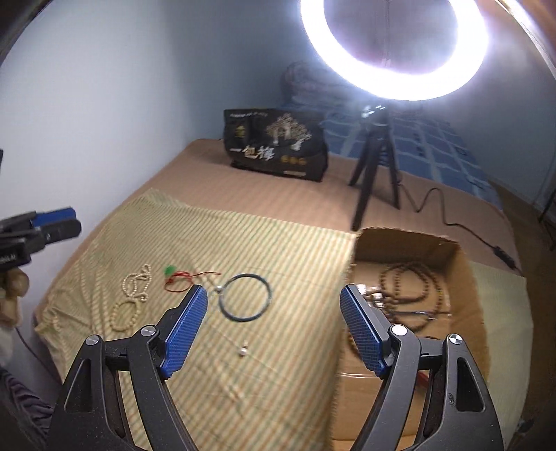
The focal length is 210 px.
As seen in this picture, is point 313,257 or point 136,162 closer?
point 313,257

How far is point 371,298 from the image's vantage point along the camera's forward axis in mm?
235

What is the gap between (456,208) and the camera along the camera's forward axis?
348 millimetres

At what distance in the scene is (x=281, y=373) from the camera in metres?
0.198

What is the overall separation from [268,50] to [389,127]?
87.9 centimetres

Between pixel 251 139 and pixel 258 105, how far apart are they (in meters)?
0.564

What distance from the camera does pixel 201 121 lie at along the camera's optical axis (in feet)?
2.076

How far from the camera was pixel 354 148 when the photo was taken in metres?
0.579

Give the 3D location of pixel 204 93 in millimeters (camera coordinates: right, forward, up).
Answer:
(-233, 588, 462)

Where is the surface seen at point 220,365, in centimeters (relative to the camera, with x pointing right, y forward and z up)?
(-6.1, 20.7, -15.7)

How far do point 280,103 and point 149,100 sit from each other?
770 mm

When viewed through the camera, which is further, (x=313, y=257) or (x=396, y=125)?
(x=396, y=125)

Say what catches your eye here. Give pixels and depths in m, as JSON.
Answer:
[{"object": "striped cloth", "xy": [278, 243], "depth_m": 0.330}]

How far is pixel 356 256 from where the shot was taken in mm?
279

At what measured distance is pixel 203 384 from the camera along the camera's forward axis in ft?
0.625

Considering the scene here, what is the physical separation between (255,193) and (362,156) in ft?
0.729

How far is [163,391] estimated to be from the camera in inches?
1.70

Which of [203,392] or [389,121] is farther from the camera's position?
[389,121]
